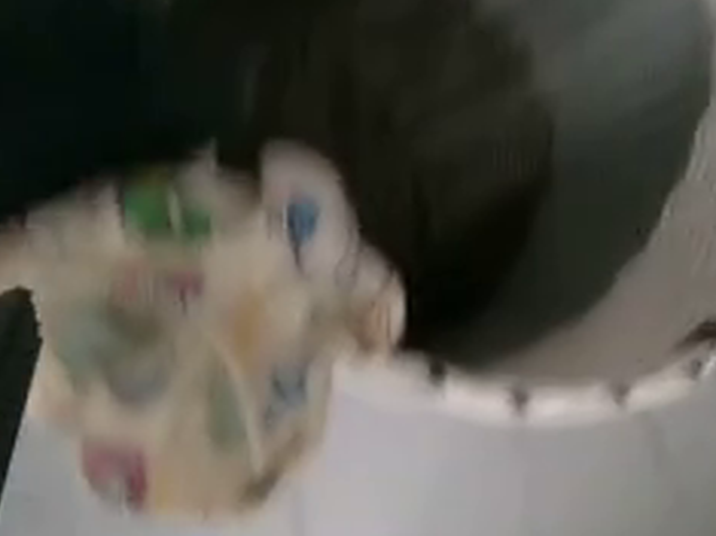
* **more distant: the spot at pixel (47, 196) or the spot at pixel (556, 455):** the spot at pixel (556, 455)
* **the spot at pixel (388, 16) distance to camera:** 78 centimetres
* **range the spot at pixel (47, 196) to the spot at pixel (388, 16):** 49 centimetres
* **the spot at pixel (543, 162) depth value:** 78 centimetres
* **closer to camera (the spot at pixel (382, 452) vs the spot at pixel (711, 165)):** the spot at pixel (711, 165)
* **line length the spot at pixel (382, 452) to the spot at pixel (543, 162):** 28 centimetres
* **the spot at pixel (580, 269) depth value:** 64 centimetres
